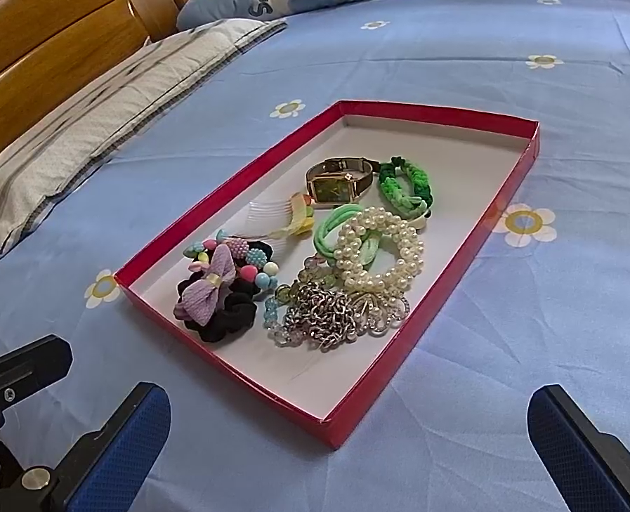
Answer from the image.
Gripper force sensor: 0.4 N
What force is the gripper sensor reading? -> The gripper force sensor reads 0.4 N.
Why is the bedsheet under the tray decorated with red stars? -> The bedsheet isn't decorated with red stars; it is blue with flowers on it.
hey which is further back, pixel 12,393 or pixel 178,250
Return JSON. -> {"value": "pixel 178,250"}
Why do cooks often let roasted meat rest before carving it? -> Resting helps the meat hold on to more of its juices when it is cut.
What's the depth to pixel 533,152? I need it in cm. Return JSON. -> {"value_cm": 29}
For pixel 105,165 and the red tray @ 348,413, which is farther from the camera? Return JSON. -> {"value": "pixel 105,165"}
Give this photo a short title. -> Accessories in a shallow box
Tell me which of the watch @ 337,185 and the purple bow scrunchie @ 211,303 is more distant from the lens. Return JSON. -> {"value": "watch"}
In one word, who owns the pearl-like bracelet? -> Unknown
